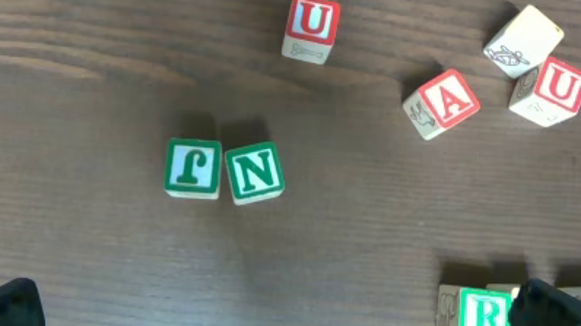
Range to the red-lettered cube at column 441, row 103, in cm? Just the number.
28.6
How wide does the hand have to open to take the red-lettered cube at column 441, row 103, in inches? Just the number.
1.5
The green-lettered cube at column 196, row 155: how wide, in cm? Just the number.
2.9
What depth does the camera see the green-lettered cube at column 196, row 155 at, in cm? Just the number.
26.8
